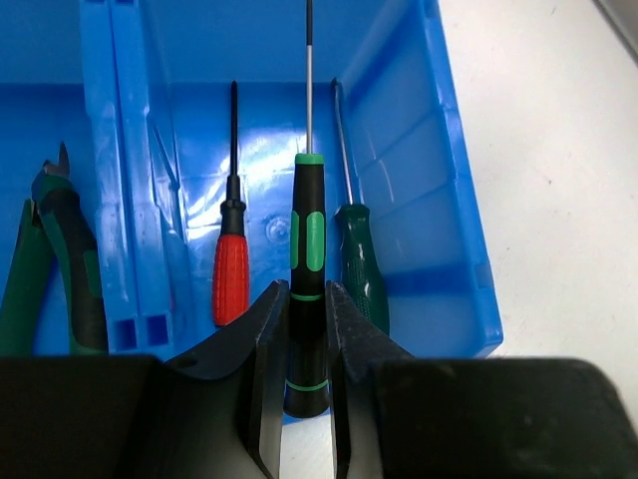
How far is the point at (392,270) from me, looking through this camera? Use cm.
25 centimetres
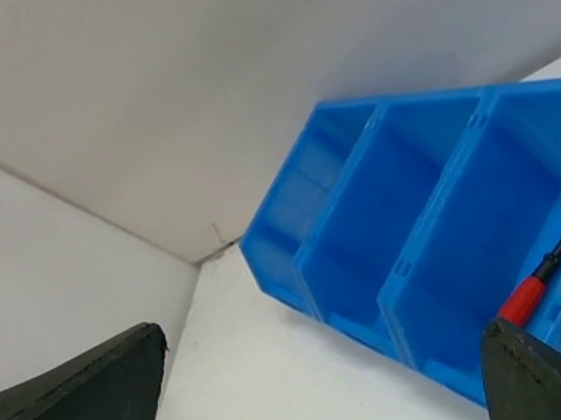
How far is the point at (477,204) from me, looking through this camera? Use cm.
47 centimetres
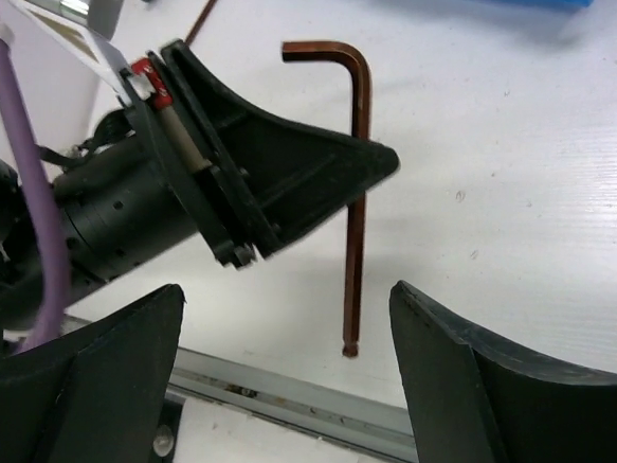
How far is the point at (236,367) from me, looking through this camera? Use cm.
40 centimetres
